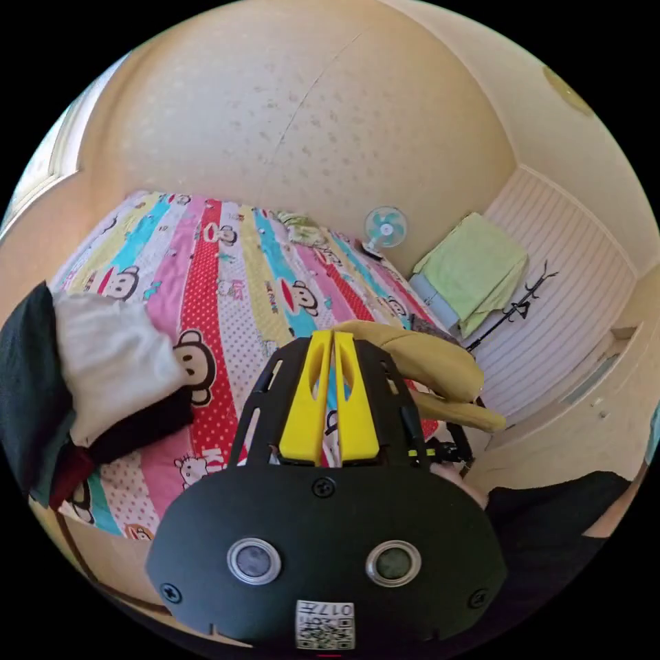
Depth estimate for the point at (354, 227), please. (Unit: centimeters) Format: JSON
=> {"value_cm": 168.4}
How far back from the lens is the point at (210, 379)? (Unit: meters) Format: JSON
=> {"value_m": 0.392}
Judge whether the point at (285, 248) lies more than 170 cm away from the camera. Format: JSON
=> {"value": false}
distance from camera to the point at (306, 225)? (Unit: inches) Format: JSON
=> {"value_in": 48.8}
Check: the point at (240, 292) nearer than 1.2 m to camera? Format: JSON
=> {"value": true}
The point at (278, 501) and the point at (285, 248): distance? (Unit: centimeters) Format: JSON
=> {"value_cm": 115.0}
